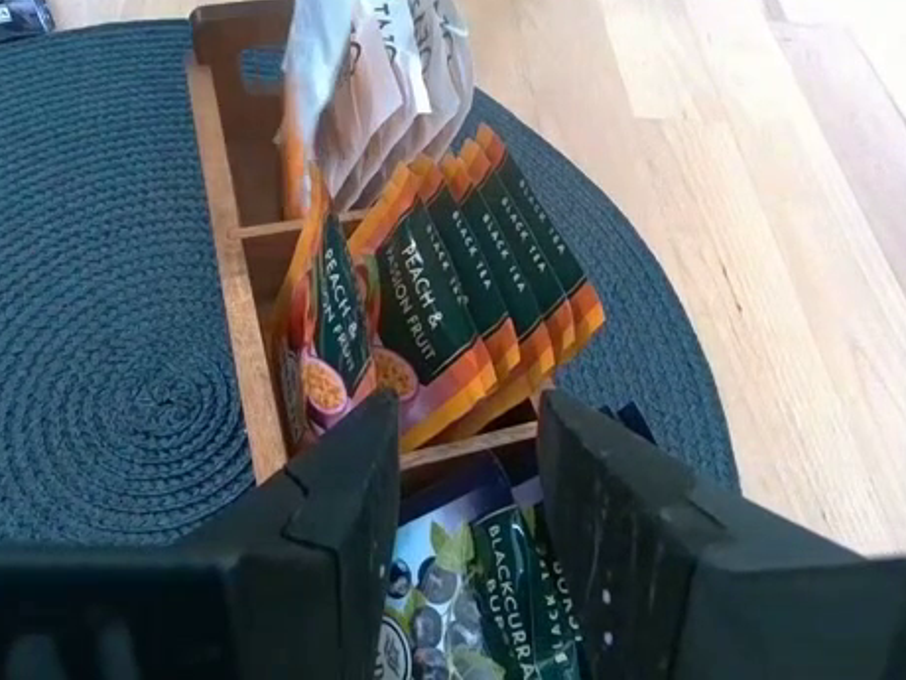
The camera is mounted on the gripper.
Question: How far is the wooden tray at (241,28) from the end of the gripper fingers, in mm?
Answer: ~174 millimetres

